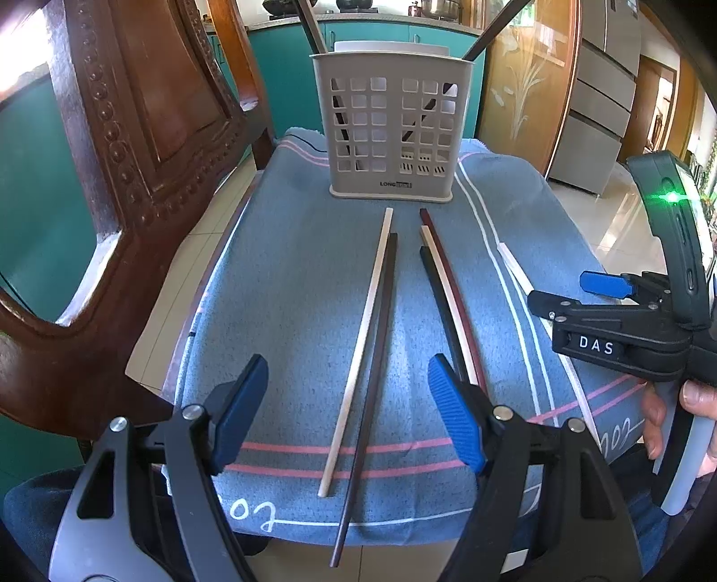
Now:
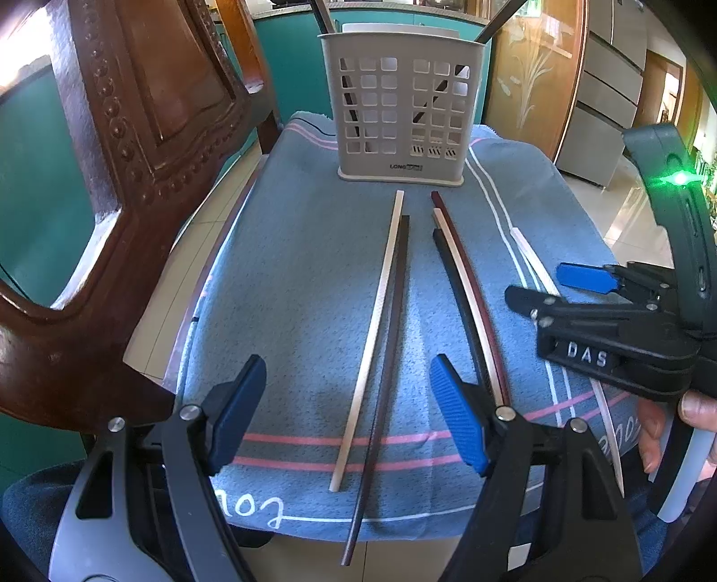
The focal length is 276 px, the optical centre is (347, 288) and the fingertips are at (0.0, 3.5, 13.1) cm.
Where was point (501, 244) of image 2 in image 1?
[487, 260]
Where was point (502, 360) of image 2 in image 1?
[484, 374]
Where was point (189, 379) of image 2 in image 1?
[186, 391]
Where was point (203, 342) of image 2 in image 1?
[199, 356]
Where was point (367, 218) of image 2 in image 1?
[357, 235]
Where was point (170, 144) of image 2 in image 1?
[167, 165]
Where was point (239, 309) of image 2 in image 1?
[234, 325]
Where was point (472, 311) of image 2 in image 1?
[456, 327]
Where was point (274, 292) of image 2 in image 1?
[268, 309]
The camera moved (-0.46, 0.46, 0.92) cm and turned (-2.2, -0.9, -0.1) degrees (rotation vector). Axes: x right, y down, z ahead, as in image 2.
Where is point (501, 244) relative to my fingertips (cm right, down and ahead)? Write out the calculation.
Match in image 1: (487, 260)
Lens distortion: too large to triangulate
Depth by eye ≈ 20.5 cm
Right of the camera ≈ 13.0 cm
Down from the camera ≈ -3.8 cm
Offset = (right, down, depth) - fingertips = (13.0, -3.8, 20.5) - (0.0, 3.5, 13.1) = (13.0, -7.3, 7.4) cm
Between the fingers? no
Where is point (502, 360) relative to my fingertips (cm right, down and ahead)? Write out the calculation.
Match in image 1: (484, 374)
Lens distortion: too large to triangulate
Depth by eye ≈ 14.5 cm
Right of the camera ≈ 9.4 cm
Down from the camera ≈ 4.4 cm
Offset = (right, down, depth) - fingertips = (9.4, 4.4, 14.5) - (0.0, 3.5, 13.1) = (9.4, 0.9, 1.4) cm
Between the fingers? no
